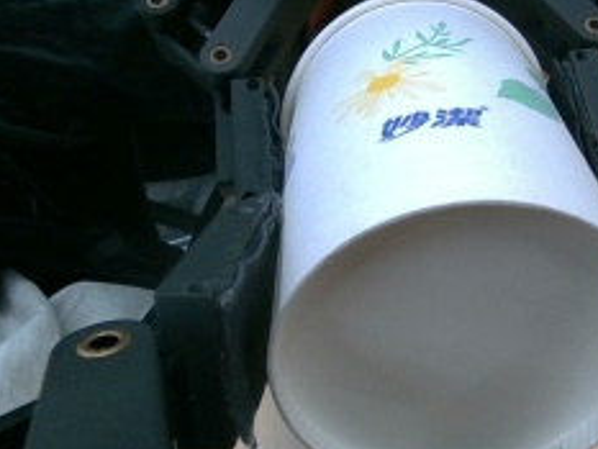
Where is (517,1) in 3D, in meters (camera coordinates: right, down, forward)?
(0.056, -0.058, 0.135)

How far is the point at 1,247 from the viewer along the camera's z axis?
38.2 cm

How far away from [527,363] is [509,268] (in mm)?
15

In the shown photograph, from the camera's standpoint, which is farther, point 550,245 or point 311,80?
point 311,80

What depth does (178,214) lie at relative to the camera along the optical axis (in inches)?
58.65

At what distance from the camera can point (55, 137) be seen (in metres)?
0.360

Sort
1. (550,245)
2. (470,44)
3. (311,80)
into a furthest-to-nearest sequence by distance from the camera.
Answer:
(311,80)
(470,44)
(550,245)

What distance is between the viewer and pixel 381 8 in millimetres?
110

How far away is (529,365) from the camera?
73 millimetres

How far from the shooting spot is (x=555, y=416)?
7.6 cm

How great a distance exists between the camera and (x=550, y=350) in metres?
0.072

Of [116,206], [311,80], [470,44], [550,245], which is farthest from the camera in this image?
[116,206]

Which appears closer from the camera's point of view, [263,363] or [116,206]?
[263,363]

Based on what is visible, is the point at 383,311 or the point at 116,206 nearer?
the point at 383,311

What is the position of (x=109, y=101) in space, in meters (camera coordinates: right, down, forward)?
(-0.107, -0.071, 0.341)

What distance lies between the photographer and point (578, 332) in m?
0.070

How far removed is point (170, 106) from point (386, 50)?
26.7 cm

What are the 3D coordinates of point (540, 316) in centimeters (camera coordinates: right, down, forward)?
(3.2, 1.2, 7.0)

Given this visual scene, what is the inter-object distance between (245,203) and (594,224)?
0.176 ft

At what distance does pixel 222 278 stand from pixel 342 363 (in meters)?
0.020

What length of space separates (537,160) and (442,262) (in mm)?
19

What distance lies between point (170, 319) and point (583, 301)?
52mm

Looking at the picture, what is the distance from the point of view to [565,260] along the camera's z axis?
0.215 feet
